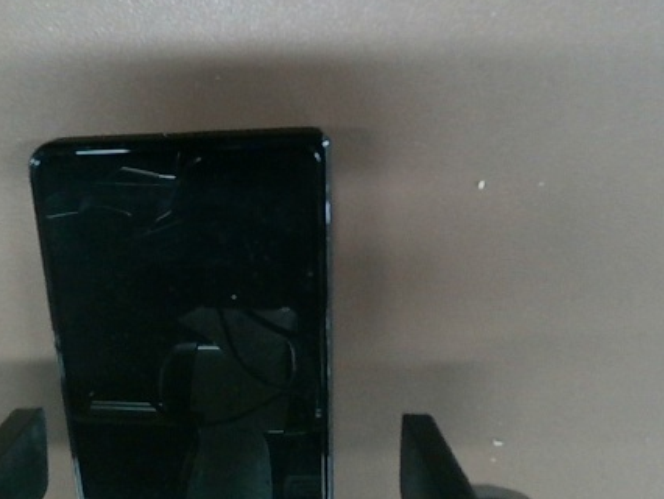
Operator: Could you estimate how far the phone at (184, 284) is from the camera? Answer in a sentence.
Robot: From the lens, the phone at (184, 284) is about 0.140m away.
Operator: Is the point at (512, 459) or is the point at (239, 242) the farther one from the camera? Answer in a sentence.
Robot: Comparing how far the point at (512, 459) and the point at (239, 242) are from the camera, the farther is the point at (512, 459).
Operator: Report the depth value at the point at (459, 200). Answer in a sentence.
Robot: From the lens, the point at (459, 200) is about 0.159m away.
